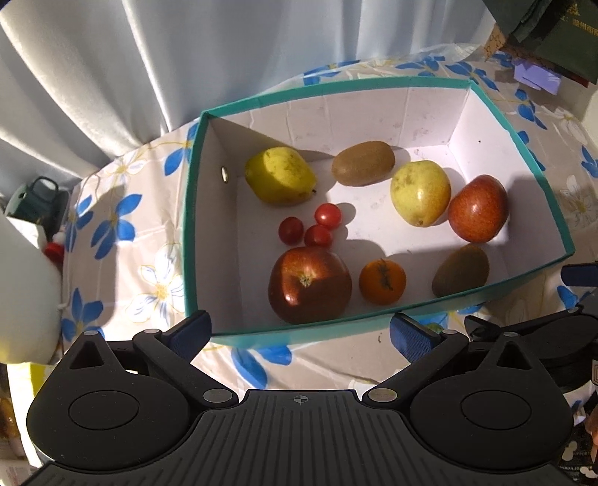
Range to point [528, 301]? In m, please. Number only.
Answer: 0.22
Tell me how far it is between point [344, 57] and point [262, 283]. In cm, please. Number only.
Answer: 41
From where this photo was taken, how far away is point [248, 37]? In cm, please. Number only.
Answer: 32
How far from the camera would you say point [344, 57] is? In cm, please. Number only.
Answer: 41
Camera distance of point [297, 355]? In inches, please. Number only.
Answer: 10
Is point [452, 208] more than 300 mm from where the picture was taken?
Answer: no
